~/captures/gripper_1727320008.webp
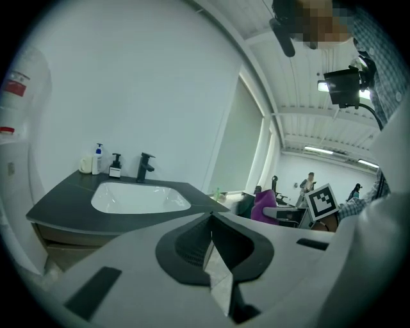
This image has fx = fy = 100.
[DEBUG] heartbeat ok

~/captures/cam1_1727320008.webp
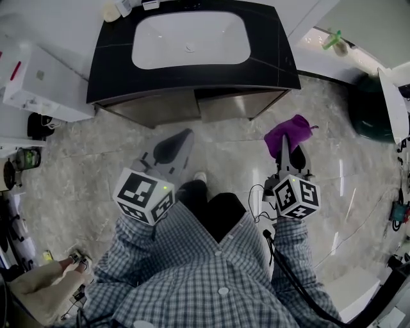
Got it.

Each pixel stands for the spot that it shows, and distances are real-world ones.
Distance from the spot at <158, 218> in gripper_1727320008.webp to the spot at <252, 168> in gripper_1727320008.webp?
2485 millimeters

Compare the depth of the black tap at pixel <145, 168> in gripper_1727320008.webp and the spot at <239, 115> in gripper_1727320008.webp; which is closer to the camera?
The black tap at pixel <145, 168> in gripper_1727320008.webp

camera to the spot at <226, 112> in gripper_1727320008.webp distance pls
1051 millimeters

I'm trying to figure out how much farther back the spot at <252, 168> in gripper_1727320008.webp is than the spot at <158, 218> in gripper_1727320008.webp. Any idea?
2083 millimeters

